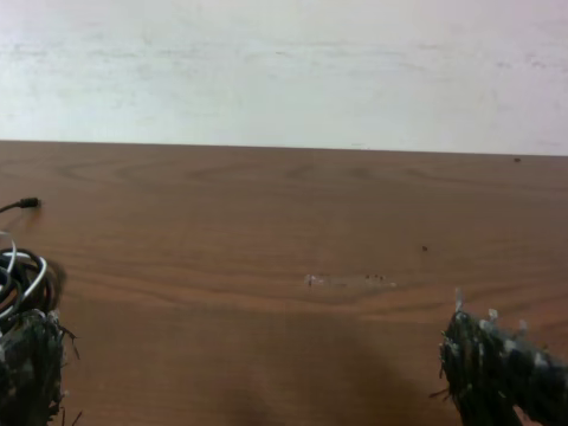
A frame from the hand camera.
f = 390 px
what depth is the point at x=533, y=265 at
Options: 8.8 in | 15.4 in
15.4 in
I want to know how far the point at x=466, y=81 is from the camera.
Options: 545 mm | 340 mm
545 mm
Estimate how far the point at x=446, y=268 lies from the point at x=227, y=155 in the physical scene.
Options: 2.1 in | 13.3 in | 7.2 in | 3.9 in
13.3 in
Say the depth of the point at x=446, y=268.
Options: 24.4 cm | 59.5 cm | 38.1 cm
38.1 cm
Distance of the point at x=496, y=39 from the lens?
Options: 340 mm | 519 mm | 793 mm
519 mm
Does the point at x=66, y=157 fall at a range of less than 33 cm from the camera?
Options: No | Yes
No
